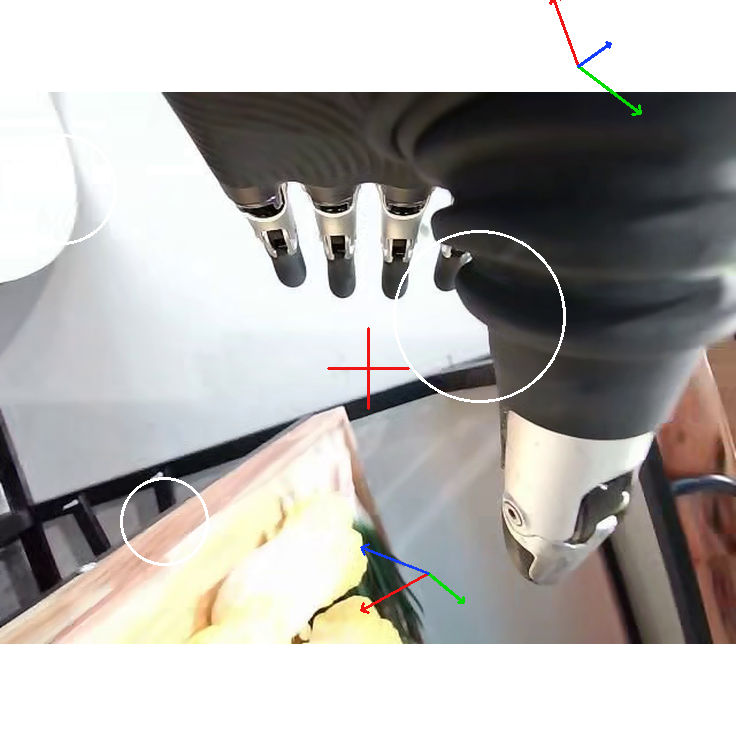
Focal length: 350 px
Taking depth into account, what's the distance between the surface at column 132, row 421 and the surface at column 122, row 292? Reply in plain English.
A straight line from the surface at column 132, row 421 to the surface at column 122, row 292 would be 22.1 cm long.
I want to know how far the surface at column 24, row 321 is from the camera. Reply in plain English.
The image puts the surface at column 24, row 321 at a depth of 58.5 cm.
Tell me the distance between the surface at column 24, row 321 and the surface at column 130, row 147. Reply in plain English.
Measured point to point, the surface at column 24, row 321 and the surface at column 130, row 147 are 35.3 cm apart.
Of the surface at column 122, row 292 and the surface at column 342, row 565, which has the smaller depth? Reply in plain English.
Of the surface at column 122, row 292 and the surface at column 342, row 565, the camera is closer to the surface at column 342, row 565.
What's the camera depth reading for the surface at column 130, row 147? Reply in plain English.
The z-distance from the camera to the surface at column 130, row 147 is 61.6 cm.
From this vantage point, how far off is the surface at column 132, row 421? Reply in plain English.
The surface at column 132, row 421 sits 58.8 cm from the camera.
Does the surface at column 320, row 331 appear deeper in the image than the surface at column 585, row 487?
yes
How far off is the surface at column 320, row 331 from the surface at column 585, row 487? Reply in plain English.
The distance separating the surface at column 585, row 487 and the surface at column 320, row 331 is roughly 56.5 cm.
